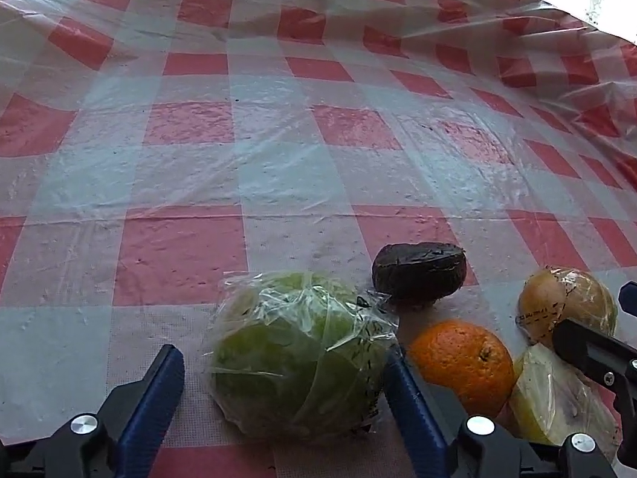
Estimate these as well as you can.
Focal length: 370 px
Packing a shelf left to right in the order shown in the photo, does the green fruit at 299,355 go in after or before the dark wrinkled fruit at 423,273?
Before
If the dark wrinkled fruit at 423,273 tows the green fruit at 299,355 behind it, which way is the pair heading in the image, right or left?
Right
